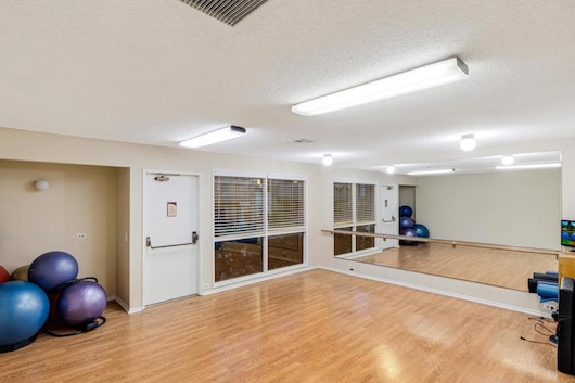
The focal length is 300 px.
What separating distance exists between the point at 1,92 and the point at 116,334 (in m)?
2.83

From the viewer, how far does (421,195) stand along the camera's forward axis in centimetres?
1073

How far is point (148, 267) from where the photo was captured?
176 inches

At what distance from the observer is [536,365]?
3.02m

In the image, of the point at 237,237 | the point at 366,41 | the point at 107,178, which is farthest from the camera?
the point at 237,237

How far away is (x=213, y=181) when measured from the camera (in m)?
5.19

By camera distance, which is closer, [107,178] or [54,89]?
[54,89]

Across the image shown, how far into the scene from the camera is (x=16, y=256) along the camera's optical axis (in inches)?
150

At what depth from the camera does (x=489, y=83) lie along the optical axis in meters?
2.18

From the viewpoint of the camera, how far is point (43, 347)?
313 centimetres

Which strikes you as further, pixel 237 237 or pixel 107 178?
pixel 237 237

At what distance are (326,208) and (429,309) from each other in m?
3.17

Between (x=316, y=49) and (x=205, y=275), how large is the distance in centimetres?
437

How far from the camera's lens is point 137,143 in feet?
14.1

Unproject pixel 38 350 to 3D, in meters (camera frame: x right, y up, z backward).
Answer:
(-2.71, -1.74, -3.05)

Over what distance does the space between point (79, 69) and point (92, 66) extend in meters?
0.12

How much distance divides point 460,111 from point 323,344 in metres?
2.77

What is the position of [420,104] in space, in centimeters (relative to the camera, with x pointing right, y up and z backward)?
(113, 74, -265)

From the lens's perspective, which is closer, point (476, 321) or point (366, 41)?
point (366, 41)

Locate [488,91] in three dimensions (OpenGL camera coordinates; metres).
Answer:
(1.50, 0.74, -2.35)

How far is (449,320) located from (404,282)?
5.47ft

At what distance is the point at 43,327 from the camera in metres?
3.60

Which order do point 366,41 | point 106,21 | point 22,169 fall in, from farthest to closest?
point 22,169 → point 366,41 → point 106,21
